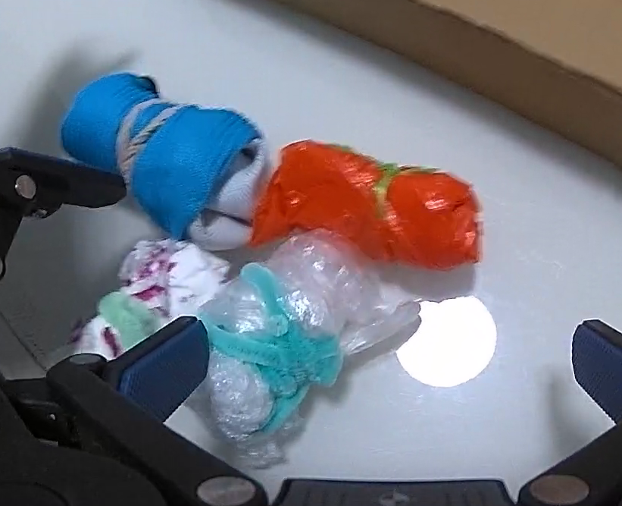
What depth would a depth sensor at the camera report for the point at column 559, row 257?
Answer:
18.5 cm
Depth reading at the point at column 246, row 113?
Answer:
23.1 cm
How far is the point at column 242, row 374 away from the point at column 580, row 188?
Answer:
13.6 cm
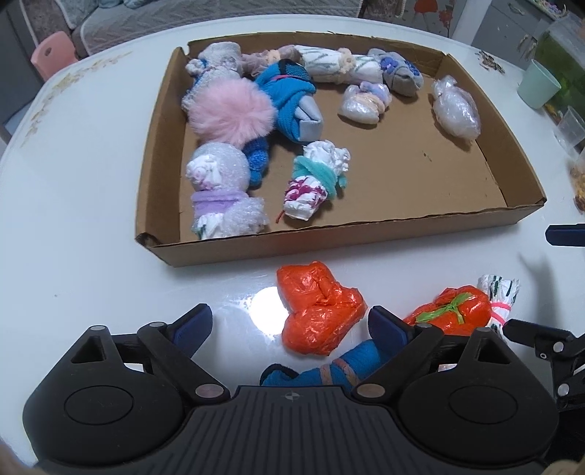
What depth would a depth sensor at the camera report for the point at column 105, row 310?
Answer:
16.0 cm
Depth reading at the point at column 133, row 350?
Answer:
8.1 cm
How far is the point at column 105, row 310 away from the point at column 133, row 350?
Answer:
11.1 cm
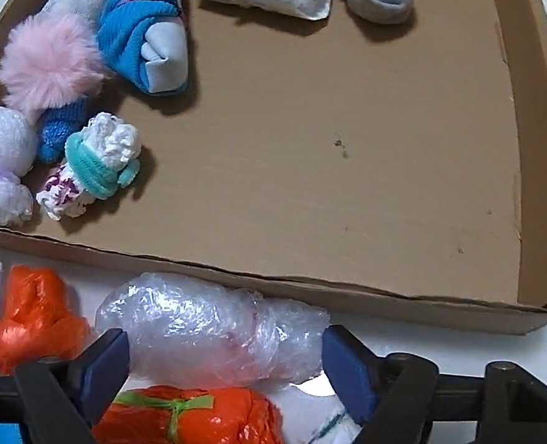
What depth would a depth sensor at the camera report for the point at column 234, row 295?
Answer:
14.3 cm
Depth reading at the point at column 350, row 237?
Answer:
19.1 cm
How far is the point at column 234, row 295 away from the point at column 199, row 251?
Answer:
6.0 cm
